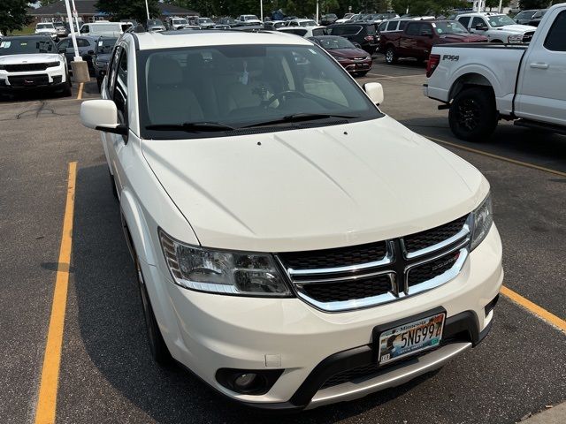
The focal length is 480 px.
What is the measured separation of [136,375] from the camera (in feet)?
9.18

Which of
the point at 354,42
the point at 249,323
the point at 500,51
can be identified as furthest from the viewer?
the point at 354,42

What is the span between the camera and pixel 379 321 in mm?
2072

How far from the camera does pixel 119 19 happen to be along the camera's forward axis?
53.5 m

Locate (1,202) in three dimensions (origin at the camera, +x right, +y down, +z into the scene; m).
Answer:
(-3.40, -0.11, 5.81)

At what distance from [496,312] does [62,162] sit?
6579mm

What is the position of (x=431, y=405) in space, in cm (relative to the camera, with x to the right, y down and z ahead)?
(79, 103, 256)

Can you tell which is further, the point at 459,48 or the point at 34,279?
the point at 459,48

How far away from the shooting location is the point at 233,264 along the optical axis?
2.08 m

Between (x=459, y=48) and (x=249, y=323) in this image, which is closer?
(x=249, y=323)

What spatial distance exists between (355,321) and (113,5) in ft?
195

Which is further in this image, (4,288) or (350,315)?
(4,288)

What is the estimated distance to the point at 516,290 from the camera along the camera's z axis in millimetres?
3674

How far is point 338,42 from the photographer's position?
17.7 meters

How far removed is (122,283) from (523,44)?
7054 mm

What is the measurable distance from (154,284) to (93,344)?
1126 mm

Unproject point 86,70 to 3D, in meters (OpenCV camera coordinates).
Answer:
(-7.09, -5.11, 17.34)

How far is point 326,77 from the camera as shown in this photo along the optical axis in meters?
3.86

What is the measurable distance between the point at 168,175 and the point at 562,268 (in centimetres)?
331

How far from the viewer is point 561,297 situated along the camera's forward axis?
356 cm

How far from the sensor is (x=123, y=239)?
15.1 feet

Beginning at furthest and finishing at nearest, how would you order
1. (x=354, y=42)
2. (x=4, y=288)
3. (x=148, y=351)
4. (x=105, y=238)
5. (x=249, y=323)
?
(x=354, y=42) → (x=105, y=238) → (x=4, y=288) → (x=148, y=351) → (x=249, y=323)

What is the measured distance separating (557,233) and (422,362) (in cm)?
314
